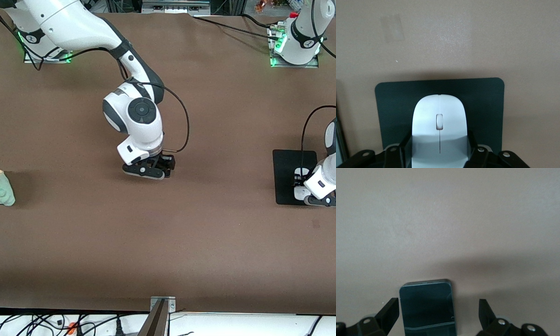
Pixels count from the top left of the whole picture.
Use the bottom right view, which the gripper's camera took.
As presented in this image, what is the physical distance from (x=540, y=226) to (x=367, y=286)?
26.2cm

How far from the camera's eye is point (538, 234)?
7.36 inches

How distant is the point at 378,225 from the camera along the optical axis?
0.644 ft

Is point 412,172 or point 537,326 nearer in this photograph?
point 537,326

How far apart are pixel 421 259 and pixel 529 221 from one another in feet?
0.526

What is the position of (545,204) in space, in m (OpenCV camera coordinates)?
(0.135, -0.066, 0.185)

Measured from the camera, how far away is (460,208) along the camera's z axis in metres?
0.191

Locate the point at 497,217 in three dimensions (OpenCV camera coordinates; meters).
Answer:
(0.069, -0.048, 0.189)

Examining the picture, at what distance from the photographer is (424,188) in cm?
19.2

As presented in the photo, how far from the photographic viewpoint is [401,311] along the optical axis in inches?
7.74

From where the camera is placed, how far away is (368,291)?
200 millimetres

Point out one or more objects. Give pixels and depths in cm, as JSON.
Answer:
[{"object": "phone", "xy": [428, 309], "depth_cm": 18.4}]

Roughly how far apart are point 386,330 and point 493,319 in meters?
0.094

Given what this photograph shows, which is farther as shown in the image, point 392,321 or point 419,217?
point 419,217

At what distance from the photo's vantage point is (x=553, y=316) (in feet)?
0.619

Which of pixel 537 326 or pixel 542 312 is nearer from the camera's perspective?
pixel 537 326

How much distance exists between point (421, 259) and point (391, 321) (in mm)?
87

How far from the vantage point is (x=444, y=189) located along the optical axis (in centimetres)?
19.1
